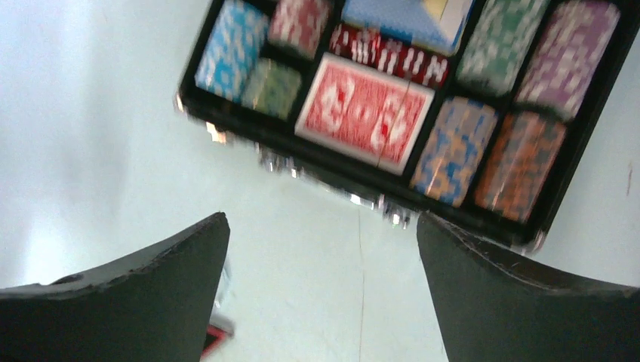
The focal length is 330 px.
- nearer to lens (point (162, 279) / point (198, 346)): point (162, 279)
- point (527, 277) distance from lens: 74 millimetres
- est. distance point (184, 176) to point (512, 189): 273 millimetres
